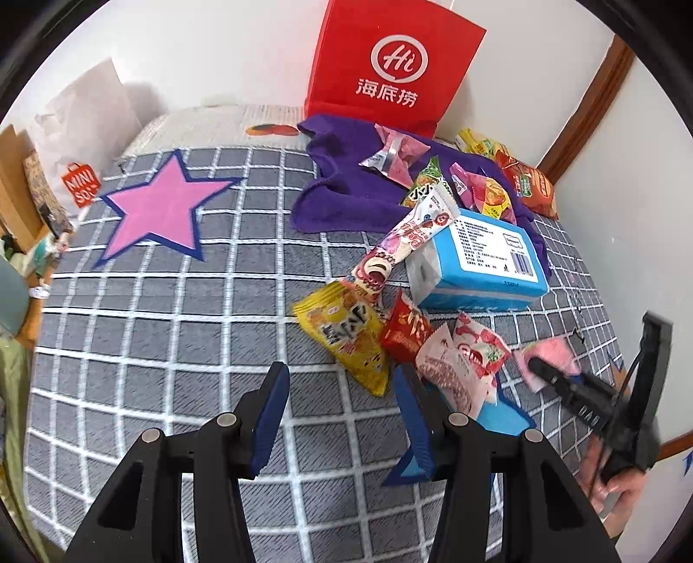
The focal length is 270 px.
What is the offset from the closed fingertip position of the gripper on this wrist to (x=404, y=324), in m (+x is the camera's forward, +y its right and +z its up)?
(0.057, 0.045, 0.018)

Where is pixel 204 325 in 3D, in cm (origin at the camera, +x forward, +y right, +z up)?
(18.4, -10.5, -1.9)

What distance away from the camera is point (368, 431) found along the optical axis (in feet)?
0.559

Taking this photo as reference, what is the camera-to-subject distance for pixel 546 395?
218mm

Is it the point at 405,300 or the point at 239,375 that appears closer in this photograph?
the point at 239,375

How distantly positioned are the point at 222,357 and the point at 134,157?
1.048ft

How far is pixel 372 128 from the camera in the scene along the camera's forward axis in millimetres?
342

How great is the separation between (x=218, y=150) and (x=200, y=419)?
30.9 centimetres

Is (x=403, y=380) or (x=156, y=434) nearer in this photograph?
(x=156, y=434)

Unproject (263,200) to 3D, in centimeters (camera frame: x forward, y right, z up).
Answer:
(25.7, -8.2, 10.5)

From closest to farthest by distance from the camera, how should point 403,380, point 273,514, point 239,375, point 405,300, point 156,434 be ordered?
point 156,434 < point 403,380 < point 273,514 < point 239,375 < point 405,300

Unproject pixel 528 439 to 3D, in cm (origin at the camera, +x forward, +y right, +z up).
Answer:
(5.9, 5.7, -4.3)

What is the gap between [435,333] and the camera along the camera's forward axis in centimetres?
19.3

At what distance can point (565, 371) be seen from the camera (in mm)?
176

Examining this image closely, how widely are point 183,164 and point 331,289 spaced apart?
26.4 centimetres

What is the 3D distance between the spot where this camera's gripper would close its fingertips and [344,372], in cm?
6.6

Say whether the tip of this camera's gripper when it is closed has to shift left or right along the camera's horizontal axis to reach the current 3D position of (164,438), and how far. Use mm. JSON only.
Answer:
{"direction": "left", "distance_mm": 56}

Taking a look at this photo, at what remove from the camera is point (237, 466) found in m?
0.061

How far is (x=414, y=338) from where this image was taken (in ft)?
0.614

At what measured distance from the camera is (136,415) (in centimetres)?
13.2

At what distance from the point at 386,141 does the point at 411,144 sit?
0.041 metres

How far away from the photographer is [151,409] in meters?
0.139

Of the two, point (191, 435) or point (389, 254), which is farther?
point (389, 254)

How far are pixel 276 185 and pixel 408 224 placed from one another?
0.525 ft

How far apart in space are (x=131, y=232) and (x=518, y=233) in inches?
16.48

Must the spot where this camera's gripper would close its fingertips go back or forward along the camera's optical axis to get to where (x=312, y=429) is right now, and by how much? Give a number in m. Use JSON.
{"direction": "forward", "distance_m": 0.033}

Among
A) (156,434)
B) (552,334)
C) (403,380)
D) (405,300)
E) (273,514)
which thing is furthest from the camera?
(552,334)
